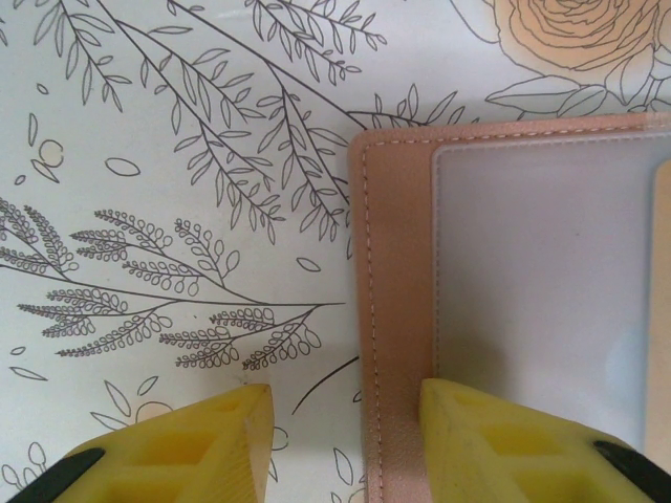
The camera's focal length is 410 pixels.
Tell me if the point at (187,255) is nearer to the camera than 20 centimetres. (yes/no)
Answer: Yes.
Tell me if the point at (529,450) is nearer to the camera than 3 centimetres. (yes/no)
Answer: No.
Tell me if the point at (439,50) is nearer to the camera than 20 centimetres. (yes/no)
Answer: Yes.
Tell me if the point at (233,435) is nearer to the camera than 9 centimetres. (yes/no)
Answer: Yes.
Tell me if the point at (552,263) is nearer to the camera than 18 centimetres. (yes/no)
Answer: Yes.
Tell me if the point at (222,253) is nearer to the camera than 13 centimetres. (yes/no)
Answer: Yes.
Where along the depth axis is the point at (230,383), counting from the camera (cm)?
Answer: 9.8 centimetres.
